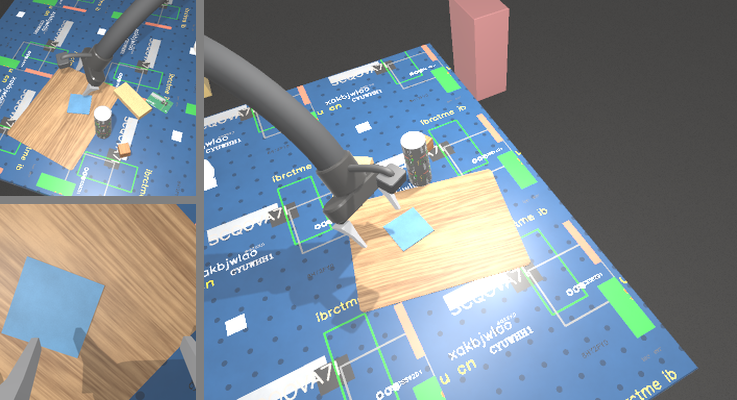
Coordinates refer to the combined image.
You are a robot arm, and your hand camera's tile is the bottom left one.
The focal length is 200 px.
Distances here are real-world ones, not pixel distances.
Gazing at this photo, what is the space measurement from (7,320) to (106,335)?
0.100 metres

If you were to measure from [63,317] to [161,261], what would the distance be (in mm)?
114

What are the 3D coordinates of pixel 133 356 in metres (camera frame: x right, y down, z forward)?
(0.037, 0.058, 0.212)

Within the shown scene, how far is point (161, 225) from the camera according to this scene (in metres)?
0.203

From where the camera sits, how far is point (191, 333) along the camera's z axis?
0.705 ft

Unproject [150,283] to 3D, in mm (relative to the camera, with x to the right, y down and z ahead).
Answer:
(55, -19, 207)

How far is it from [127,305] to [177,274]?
0.060 meters

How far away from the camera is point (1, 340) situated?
0.656 feet

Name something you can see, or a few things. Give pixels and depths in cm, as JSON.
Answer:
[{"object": "tile", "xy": [52, 307], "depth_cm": 19.9}]

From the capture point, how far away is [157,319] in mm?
211

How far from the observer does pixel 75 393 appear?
210 mm

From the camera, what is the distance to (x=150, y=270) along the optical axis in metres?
0.206

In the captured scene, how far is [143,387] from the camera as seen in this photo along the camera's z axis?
21.7 centimetres

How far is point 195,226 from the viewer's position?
205 millimetres
